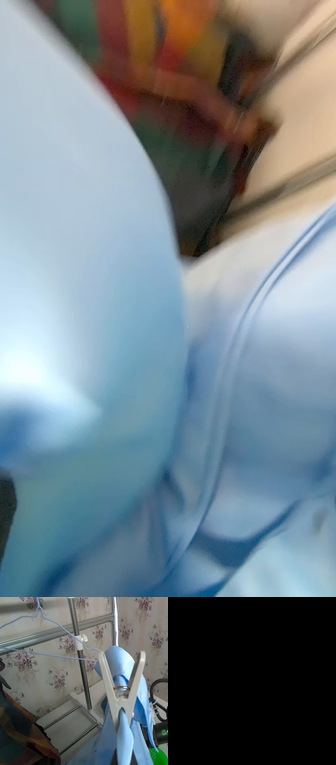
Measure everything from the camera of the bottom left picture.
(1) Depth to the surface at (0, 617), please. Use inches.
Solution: approximately 24.1 in
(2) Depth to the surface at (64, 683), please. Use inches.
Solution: approximately 34.4 in
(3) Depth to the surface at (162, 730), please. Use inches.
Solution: approximately 13.8 in
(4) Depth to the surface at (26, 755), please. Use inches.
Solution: approximately 14.1 in
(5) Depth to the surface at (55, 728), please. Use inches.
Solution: approximately 29.5 in
